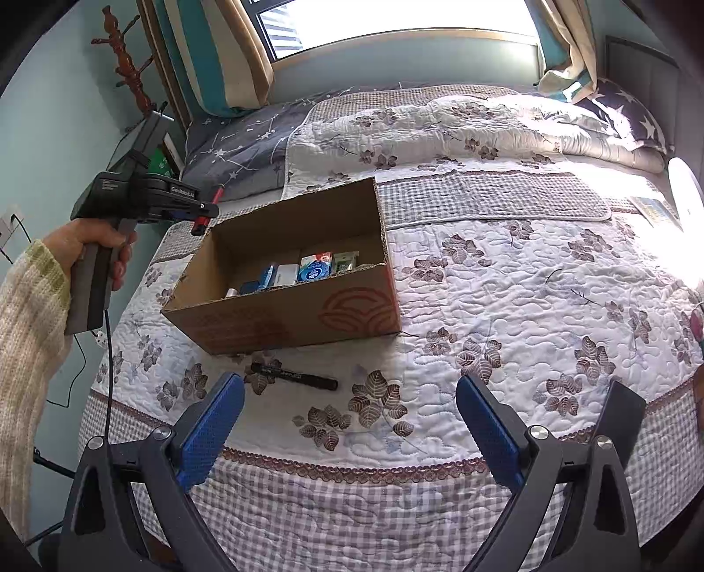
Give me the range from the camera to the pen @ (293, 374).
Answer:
0.342 meters
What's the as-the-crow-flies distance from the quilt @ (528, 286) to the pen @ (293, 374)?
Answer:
0.355 meters
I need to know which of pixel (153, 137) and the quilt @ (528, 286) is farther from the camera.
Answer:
The quilt @ (528, 286)
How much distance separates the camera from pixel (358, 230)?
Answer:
0.479 meters
